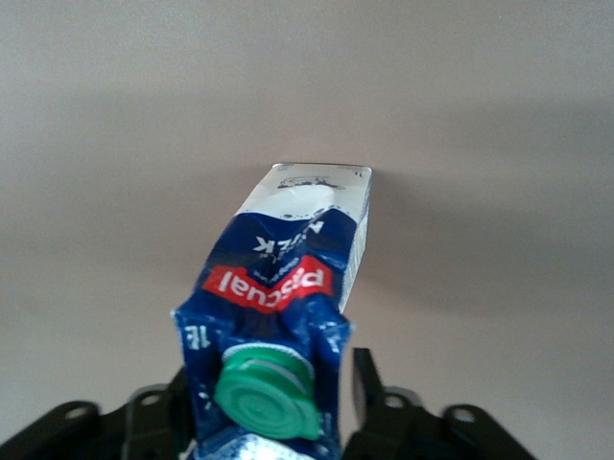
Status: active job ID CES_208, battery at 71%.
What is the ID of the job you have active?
The active job ID is CES_208.
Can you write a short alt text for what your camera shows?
A blue and white Pascual carton with a green cap sits between two black gripper fingers against a plain pale surface.
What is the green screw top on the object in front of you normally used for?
It is normally used to close the container and is twisted off to pour out the contents.
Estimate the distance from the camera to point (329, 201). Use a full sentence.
The distance from the camera to point (329, 201) comes out to 0.190 metres.
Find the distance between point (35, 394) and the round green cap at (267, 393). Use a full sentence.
The distance separating point (35, 394) and the round green cap at (267, 393) is roughly 0.526 metres.
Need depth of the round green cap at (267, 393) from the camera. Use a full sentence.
Along the camera's viewing axis, the round green cap at (267, 393) is 0.109 metres out.
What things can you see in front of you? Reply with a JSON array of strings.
["milk carton", "black gripper fingers", "plain pale surface"]
